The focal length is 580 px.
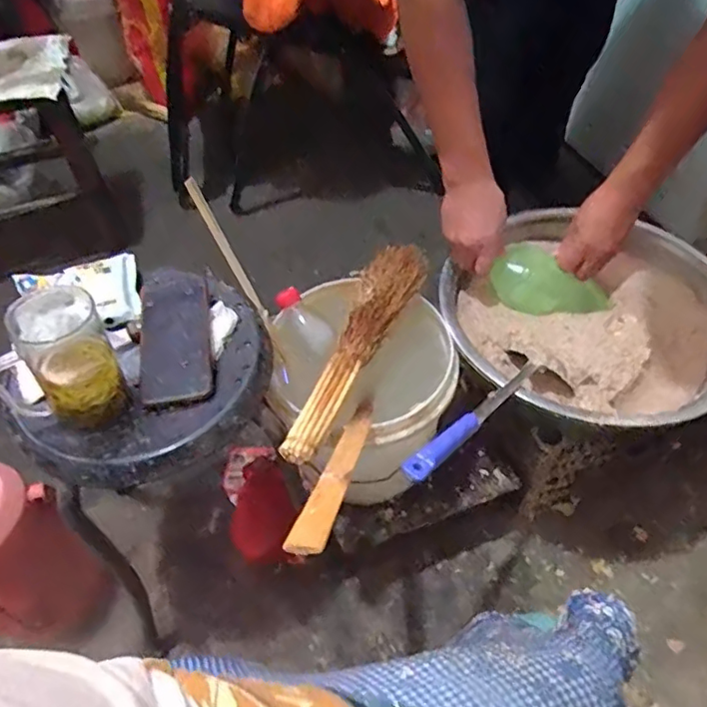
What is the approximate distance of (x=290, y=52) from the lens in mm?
1516

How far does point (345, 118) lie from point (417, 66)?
1104 mm

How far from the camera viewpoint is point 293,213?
155.4cm

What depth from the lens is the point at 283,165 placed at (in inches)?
66.78

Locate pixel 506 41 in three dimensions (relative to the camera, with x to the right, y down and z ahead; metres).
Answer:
(0.290, -0.591, 1.096)

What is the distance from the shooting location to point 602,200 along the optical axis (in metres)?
0.78

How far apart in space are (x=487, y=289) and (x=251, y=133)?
1012mm

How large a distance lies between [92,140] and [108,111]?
98 mm

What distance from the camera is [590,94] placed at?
1.33 metres

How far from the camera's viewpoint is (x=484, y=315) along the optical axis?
33.27 inches

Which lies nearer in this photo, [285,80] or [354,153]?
[285,80]

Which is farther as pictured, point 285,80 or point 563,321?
point 285,80

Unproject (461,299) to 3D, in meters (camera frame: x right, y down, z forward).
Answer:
(0.160, -0.080, 0.855)

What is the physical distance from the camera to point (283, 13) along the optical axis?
3.401 ft

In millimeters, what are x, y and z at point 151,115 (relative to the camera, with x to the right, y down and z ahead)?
(-621, -732, 1778)

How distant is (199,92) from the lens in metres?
1.61

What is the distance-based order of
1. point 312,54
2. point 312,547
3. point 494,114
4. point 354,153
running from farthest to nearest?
point 354,153
point 312,54
point 494,114
point 312,547

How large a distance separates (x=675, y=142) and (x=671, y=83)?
77mm

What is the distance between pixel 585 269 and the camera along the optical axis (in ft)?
2.69

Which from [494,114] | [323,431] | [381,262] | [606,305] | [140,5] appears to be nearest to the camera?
[323,431]

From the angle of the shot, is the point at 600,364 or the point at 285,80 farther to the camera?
the point at 285,80

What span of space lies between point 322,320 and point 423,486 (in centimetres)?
30.0

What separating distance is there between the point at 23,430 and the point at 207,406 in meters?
0.19
